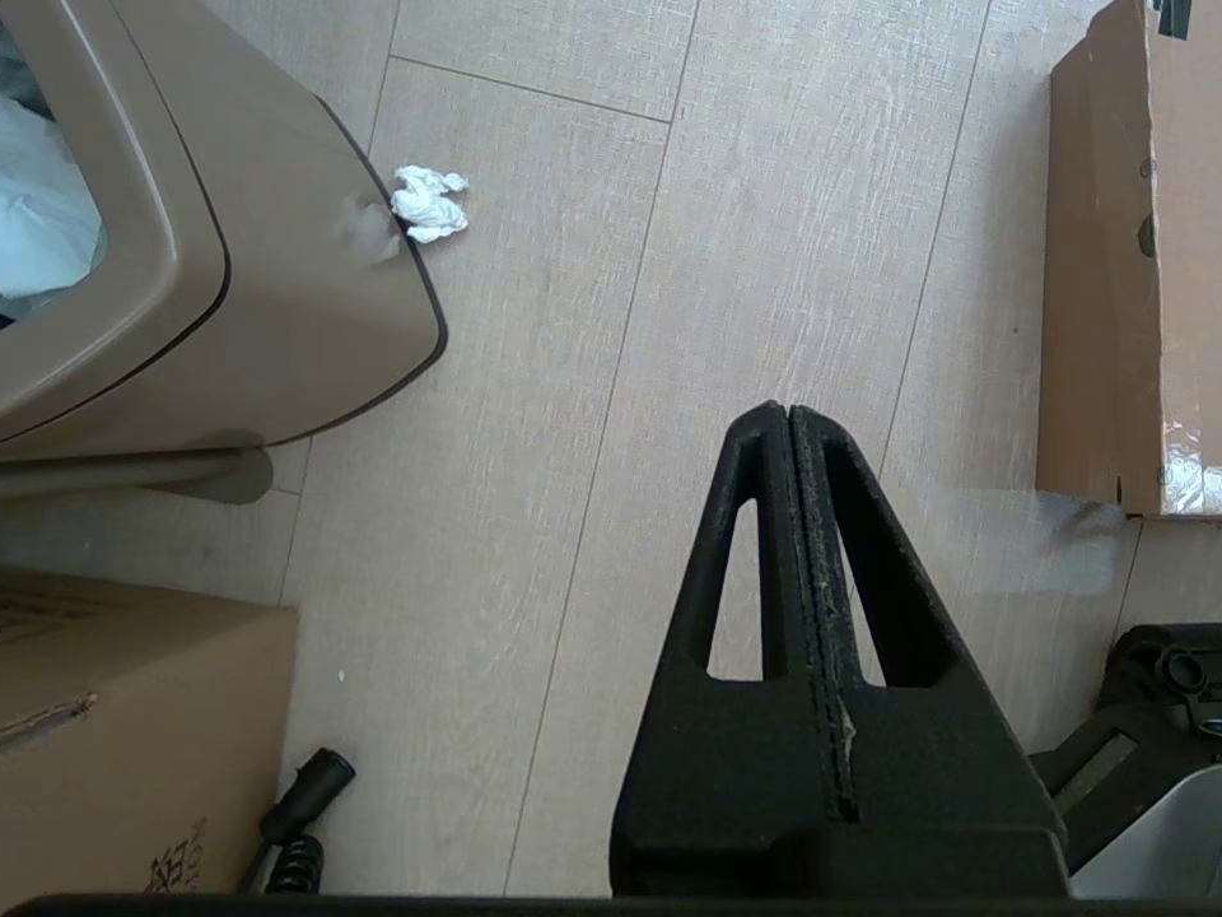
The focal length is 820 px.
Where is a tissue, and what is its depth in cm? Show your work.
Location: (423, 205)
Opposite edges: (429, 170), (429, 241)
Size in pixels = 241 − 170 = 71 px
True size ≈ 5.5 cm
Distance = focal length × true size / size in pixels = 820 × 5.5 / 71 = 63.5 cm
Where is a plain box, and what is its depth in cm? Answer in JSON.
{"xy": [94, 692], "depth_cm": 46.3}
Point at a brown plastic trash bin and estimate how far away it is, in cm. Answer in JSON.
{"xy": [247, 322], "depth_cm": 38.5}
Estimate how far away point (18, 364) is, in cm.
32.4
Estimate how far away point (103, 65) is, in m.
0.310
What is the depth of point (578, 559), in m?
0.664
